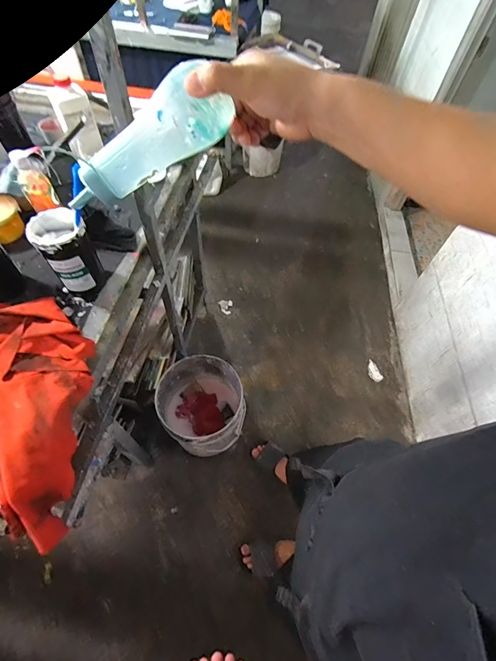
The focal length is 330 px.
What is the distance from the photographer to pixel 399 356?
5.230 ft

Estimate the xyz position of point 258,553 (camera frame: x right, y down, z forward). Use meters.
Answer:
(0.037, 0.788, 1.155)

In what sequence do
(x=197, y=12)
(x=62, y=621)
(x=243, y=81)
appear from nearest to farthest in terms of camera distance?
(x=243, y=81) < (x=62, y=621) < (x=197, y=12)

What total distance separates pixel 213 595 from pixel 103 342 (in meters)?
1.015

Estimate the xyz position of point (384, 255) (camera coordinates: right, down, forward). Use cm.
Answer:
(82.7, -45.3, 198.2)

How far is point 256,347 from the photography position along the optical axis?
5.363 feet

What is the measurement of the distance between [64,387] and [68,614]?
3.162 ft

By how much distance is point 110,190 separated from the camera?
0.340 m

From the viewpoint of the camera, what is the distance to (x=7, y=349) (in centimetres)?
62.6

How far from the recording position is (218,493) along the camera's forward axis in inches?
51.41

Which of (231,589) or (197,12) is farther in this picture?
(197,12)

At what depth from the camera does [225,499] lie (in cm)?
129.9

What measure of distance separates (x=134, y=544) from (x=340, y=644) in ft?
3.640

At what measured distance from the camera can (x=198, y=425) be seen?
1234 millimetres

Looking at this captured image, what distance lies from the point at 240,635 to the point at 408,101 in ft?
4.814

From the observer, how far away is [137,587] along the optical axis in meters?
1.139

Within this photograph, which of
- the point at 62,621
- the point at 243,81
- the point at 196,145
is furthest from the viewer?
the point at 62,621

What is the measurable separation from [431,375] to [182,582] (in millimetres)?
1235

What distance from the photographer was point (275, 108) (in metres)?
0.322

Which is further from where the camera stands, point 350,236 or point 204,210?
point 204,210

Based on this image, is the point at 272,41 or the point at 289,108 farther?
the point at 272,41

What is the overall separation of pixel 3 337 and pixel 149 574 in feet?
3.301

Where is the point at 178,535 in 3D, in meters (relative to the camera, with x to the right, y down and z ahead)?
(-0.262, 0.772, 1.232)
